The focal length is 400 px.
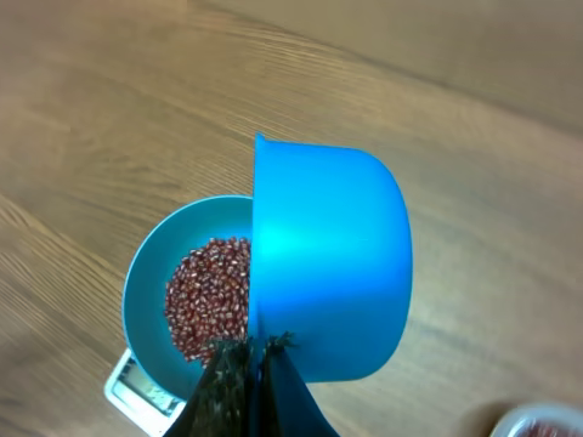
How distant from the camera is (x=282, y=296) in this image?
102 mm

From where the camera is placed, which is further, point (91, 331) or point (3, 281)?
point (3, 281)

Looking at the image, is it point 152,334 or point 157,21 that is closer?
point 152,334

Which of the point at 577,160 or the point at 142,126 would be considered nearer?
the point at 577,160

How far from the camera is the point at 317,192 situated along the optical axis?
4.43 inches

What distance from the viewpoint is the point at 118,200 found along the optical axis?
457 millimetres

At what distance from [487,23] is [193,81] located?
37.1 cm

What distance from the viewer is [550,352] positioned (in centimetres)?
36.6

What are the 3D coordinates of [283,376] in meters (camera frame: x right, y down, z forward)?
(-0.002, 0.029, 0.073)

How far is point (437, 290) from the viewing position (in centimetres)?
39.2

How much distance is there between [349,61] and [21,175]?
44.4cm

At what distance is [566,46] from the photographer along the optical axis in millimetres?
471

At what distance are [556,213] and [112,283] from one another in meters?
0.467

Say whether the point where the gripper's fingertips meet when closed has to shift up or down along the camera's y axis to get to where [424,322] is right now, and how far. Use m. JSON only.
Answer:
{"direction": "down", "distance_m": 0.064}

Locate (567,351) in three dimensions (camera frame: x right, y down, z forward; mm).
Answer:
(243, 117, 365)

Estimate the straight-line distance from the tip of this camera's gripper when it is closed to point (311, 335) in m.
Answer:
0.017

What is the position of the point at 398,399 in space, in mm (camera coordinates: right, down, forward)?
(96, 163, 362)

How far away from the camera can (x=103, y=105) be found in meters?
0.509

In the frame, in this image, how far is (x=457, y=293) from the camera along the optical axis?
0.390 metres

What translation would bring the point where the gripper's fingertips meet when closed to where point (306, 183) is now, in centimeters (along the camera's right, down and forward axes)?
(1.2, -4.4, 1.9)

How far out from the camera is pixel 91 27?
1.843 ft

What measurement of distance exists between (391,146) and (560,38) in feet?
0.781

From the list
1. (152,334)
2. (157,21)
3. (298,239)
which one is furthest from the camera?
(157,21)

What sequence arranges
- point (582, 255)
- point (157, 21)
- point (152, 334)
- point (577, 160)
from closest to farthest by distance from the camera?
1. point (152, 334)
2. point (582, 255)
3. point (577, 160)
4. point (157, 21)

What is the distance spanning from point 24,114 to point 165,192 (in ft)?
0.842

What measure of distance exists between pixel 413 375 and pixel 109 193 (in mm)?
385

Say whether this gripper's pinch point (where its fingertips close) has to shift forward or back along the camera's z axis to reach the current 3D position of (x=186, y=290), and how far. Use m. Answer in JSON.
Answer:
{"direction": "forward", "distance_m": 0.258}
